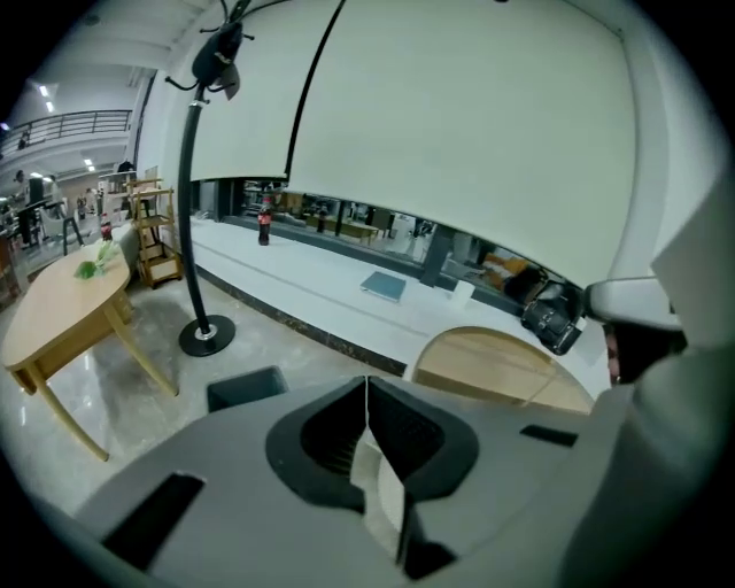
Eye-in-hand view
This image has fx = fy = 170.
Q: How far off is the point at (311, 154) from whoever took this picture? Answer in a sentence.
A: The range from the camera to the point at (311, 154) is 68.6 centimetres.
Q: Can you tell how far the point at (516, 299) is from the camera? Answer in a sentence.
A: The distance between the camera and the point at (516, 299) comes out to 81.1 centimetres.
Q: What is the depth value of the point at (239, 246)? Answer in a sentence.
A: The picture puts the point at (239, 246) at a depth of 81.8 centimetres.
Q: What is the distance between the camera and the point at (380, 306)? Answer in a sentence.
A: Measured from the camera, the point at (380, 306) is 64.6 centimetres away.
